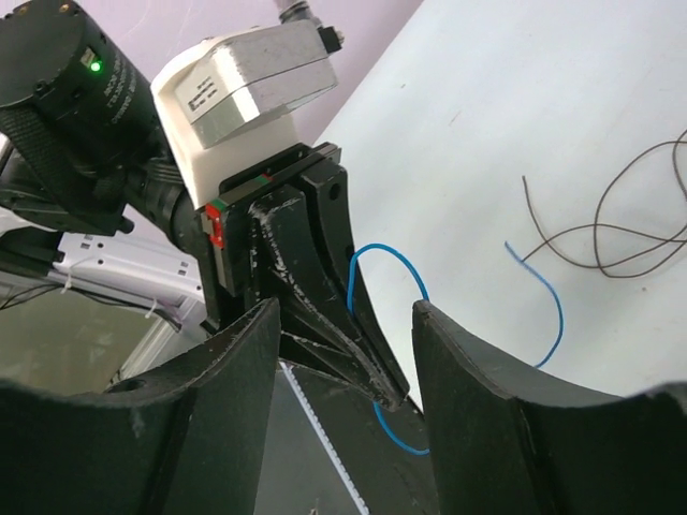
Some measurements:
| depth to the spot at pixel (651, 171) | 42.2cm |
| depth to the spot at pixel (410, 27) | 74.3cm |
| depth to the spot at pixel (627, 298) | 39.7cm |
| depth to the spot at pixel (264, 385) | 12.4cm |
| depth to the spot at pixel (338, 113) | 78.9cm |
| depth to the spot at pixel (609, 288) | 41.0cm |
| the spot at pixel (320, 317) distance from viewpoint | 19.2cm |
